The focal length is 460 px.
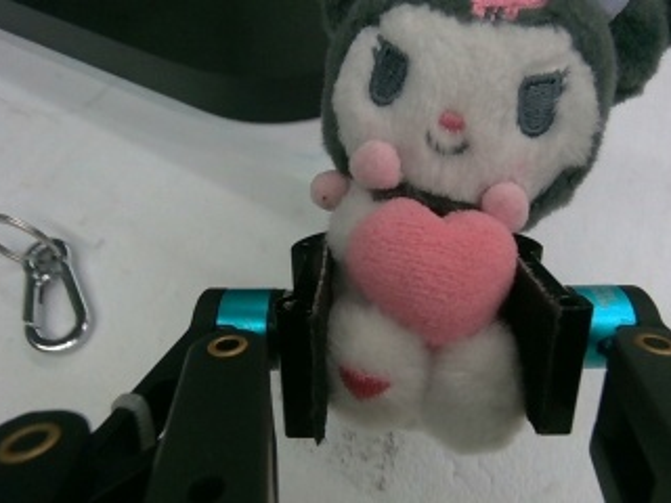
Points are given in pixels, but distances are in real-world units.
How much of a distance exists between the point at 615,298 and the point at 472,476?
10.3 centimetres

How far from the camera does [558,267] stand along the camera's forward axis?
0.182m

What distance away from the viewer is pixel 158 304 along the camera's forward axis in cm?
18.7

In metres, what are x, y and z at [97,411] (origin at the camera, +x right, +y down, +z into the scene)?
(-0.087, 0.059, 0.171)

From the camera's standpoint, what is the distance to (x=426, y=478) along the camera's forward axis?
15.3 centimetres

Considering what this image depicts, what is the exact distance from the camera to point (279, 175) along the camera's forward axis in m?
0.208

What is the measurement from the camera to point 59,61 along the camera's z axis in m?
0.245

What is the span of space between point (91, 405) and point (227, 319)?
4.94 inches

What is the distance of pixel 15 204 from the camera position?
0.692ft

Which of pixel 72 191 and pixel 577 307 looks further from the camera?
pixel 72 191

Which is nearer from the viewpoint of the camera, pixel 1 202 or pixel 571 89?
pixel 571 89

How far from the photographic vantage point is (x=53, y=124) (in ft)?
0.749

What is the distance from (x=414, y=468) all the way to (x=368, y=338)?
0.314 ft

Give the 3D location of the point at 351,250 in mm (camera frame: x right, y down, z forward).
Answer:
(3, 0, 83)

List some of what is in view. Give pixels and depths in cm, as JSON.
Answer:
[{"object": "key clip", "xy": [42, 283], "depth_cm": 18.9}]

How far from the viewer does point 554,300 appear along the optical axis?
7.1cm

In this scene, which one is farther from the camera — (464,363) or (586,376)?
(586,376)

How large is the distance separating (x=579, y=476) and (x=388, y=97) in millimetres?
146
